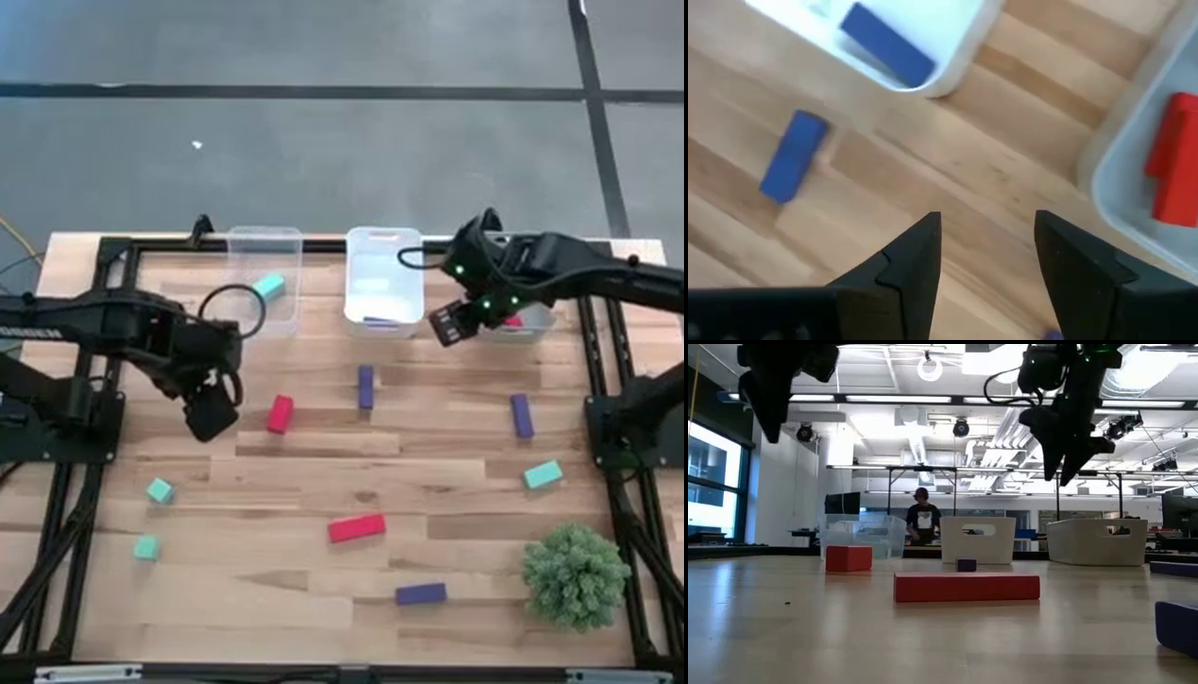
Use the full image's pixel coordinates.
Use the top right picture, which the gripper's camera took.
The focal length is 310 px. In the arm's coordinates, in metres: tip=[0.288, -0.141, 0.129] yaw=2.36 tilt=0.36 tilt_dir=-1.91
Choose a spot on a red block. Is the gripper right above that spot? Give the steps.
Red block: at (1184, 156)
Going straight down, the gripper lands at: (1003, 187)
Offset right in the image ~ 0.117 m
Offset up in the image ~ 0.025 m
Image right, in the arm's axes = (cos(yaw), sin(yaw)) = (cos(2.36), sin(2.36)) = (-0.710, 0.704)
Image up, in the arm's axes = (-sin(yaw), cos(yaw)) = (-0.704, -0.710)
Move = offset right * image right + offset up * image up = 0.117 * (-0.710, 0.704) + 0.025 * (-0.704, -0.710) = (-0.101, 0.065) m
Goal = tip + move = (0.288, -0.141) + (-0.101, 0.065) = (0.187, -0.076) m
Length of the move = sqrt((-0.101)**2 + 0.065**2) = 0.120 m
Lined up (within 0.02 m)? 0.120 >= 0.02, so no
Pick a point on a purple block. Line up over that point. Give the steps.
Purple block: at (886, 42)
Going straight down, the gripper lands at: (1003, 187)
Offset right in the image ~ -0.087 m
Offset up in the image ~ 0.111 m
Image right, in the arm's axes = (cos(yaw), sin(yaw)) = (cos(2.36), sin(2.36)) = (-0.710, 0.704)
Image up, in the arm's axes = (-sin(yaw), cos(yaw)) = (-0.704, -0.710)
Move = offset right * image right + offset up * image up = -0.087 * (-0.710, 0.704) + 0.111 * (-0.704, -0.710) = (-0.016, -0.140) m
Goal = tip + move = (0.288, -0.141) + (-0.016, -0.140) = (0.272, -0.281) m
Length of the move = sqrt((-0.016)**2 + (-0.140)**2) = 0.141 m
Already lined up (within 0.02 m)? 0.141 >= 0.02, so no
